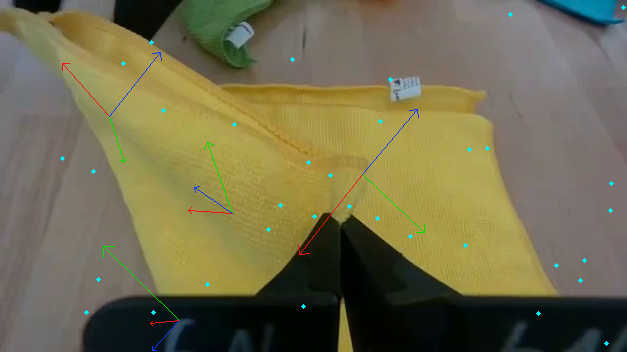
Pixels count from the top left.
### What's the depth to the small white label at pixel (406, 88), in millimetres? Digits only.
224

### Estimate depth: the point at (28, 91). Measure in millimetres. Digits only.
194

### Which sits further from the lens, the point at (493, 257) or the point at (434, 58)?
point at (434, 58)

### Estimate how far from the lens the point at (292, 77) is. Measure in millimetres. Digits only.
227

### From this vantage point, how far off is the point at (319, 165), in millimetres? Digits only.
131

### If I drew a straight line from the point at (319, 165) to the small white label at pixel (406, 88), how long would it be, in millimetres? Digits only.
126

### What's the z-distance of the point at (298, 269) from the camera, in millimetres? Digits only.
66

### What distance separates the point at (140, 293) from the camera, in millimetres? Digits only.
151

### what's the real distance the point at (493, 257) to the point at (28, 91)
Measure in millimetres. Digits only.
298

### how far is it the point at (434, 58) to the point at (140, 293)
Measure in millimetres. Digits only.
259

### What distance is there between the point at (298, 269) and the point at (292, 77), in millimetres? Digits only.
185

